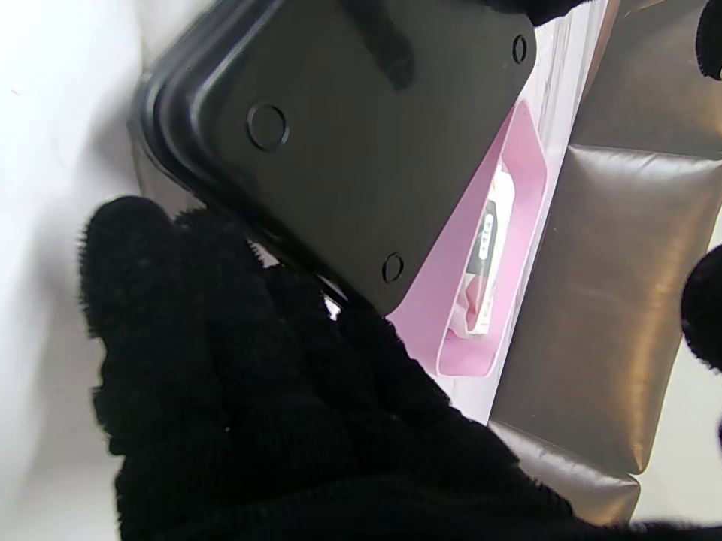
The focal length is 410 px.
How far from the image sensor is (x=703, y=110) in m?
0.464

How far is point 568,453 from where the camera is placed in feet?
1.510

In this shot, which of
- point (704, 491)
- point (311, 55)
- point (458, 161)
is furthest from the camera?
point (704, 491)

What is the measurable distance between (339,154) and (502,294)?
218 millimetres

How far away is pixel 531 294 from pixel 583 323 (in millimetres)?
74

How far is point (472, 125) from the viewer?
0.479 ft

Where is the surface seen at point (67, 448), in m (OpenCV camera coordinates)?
(-0.096, 0.059, 0.143)

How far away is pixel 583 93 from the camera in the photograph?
0.555m

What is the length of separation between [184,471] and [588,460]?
20.35 inches

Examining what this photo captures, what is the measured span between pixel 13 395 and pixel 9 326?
21 mm

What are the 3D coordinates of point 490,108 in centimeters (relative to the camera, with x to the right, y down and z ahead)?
(4.9, -6.2, 15.2)

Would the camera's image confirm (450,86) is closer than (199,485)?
No

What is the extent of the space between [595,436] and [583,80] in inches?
18.36

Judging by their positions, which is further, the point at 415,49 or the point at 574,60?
the point at 574,60

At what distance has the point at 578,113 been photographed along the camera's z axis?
55.6 centimetres

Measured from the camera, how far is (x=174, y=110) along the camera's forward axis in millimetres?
84

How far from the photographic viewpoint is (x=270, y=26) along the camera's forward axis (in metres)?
0.091

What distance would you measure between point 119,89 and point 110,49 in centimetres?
1.1

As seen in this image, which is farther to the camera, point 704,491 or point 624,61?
point 624,61

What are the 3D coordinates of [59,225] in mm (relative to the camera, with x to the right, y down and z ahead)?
(-87, -13, 128)

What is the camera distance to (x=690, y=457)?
39.0 centimetres

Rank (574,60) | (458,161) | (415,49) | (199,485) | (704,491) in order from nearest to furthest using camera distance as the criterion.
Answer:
1. (199,485)
2. (415,49)
3. (458,161)
4. (704,491)
5. (574,60)

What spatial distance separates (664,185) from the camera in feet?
1.537
